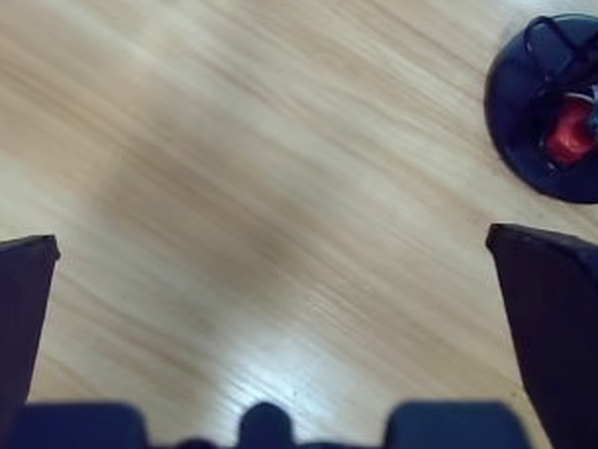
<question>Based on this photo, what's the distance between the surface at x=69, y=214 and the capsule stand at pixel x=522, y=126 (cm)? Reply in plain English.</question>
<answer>As the crow flies, the surface at x=69, y=214 to the capsule stand at pixel x=522, y=126 is 25.1 cm.</answer>
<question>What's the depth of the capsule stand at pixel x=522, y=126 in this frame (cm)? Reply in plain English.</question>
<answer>The camera depth at the capsule stand at pixel x=522, y=126 is 33.6 cm.</answer>
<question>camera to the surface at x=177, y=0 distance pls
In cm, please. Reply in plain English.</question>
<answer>The estimated depth of the surface at x=177, y=0 from the camera is 32.8 cm.</answer>
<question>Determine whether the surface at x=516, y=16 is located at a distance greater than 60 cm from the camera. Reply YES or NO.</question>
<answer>NO</answer>
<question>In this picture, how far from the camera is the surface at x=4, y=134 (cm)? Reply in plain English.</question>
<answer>Looking through the camera, the surface at x=4, y=134 is about 30.0 cm away.</answer>
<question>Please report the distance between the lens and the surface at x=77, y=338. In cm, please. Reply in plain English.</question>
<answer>The surface at x=77, y=338 lies at roughly 28.9 cm from the camera.</answer>
